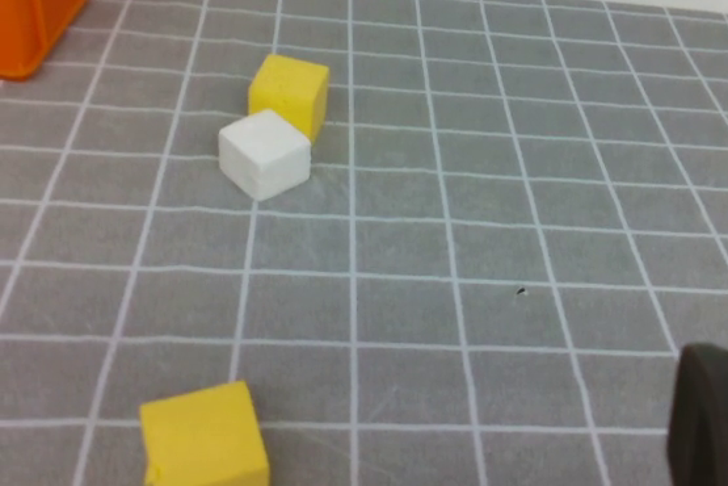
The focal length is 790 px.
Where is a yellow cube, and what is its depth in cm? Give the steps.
Location: (202, 439)
Edge pixels: (145, 442), (259, 432)
Size in the image = √((259 − 145)² + (442 − 432)²) = 114 px
True size ≈ 3.6 cm
Depth = focal length × true size ÷ size in the image = 790 × 3.6 ÷ 114 = 24.9 cm
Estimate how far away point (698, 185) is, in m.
0.473
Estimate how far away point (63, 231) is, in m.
0.369
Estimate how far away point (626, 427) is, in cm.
33.7
